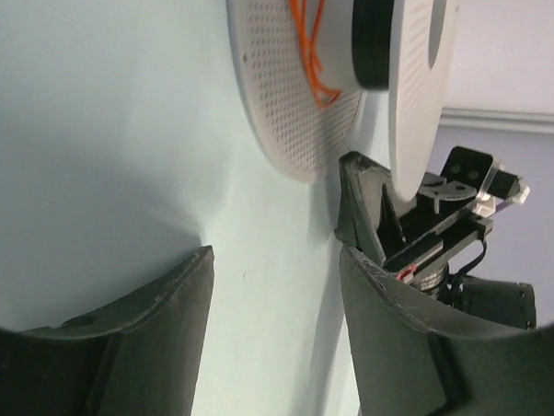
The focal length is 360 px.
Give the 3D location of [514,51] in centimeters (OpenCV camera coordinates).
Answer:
(28.2, -18.6, 42.0)

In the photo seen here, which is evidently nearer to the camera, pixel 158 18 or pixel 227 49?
pixel 158 18

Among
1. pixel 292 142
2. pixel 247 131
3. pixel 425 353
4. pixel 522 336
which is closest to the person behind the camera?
pixel 522 336

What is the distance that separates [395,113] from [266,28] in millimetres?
65

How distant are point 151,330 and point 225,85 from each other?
0.092 meters

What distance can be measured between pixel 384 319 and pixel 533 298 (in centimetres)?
26.6

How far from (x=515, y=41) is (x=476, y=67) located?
0.084 metres

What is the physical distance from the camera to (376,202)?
0.824 ft

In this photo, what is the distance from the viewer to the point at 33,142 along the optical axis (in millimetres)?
79

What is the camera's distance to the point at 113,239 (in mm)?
103

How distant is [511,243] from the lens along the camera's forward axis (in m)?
0.650

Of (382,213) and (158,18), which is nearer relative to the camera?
(158,18)

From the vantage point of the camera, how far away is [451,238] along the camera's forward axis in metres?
0.272

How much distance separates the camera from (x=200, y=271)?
0.125m

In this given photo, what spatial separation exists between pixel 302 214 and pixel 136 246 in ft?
0.430

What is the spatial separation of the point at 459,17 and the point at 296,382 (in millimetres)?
390

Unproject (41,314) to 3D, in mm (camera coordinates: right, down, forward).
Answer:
(-58, 26, 88)

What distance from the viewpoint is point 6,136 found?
0.245ft

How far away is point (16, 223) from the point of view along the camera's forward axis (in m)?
0.079

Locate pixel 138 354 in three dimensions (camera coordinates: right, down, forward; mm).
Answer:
(-29, 30, 73)

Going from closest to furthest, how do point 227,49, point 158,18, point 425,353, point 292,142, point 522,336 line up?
1. point 522,336
2. point 425,353
3. point 158,18
4. point 227,49
5. point 292,142

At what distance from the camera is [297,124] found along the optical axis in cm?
19.5

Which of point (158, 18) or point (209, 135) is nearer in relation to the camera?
point (158, 18)
